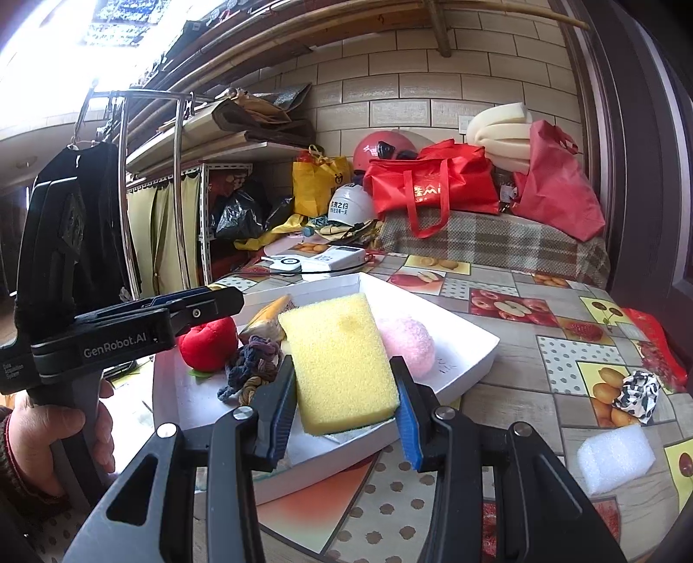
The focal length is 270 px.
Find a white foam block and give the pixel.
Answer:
(615, 457)

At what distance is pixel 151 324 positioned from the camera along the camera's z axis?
0.314 ft

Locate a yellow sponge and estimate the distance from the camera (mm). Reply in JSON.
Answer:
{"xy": [342, 364], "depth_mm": 106}

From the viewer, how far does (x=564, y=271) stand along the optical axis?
21.36 inches

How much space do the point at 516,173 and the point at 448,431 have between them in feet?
3.00

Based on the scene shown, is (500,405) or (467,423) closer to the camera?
(467,423)

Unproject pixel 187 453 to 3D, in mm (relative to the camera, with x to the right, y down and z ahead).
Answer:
(-47, 48, 60)

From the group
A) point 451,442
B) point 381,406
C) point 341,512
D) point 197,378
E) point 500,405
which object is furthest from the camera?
point 197,378

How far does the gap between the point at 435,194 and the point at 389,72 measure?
29.17 inches

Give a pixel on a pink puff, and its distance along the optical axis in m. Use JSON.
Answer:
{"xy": [409, 347], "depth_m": 0.234}

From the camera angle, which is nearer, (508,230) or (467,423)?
(467,423)

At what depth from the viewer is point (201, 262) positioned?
1.08 meters

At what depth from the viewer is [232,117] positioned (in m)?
0.70

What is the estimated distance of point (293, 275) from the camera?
53.3 centimetres

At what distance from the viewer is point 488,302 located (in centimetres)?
40.9

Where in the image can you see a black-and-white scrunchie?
(637, 390)

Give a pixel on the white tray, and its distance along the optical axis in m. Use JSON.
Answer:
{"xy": [468, 347], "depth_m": 0.263}

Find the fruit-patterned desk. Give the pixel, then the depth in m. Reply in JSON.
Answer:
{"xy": [520, 360], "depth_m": 0.263}

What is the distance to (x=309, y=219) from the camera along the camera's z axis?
1.03 metres

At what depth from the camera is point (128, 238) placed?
2.157 ft

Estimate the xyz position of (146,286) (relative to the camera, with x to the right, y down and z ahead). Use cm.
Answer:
(-128.4, -4.9, 139.9)

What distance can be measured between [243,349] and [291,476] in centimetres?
13.5

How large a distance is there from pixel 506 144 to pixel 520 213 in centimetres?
21.8
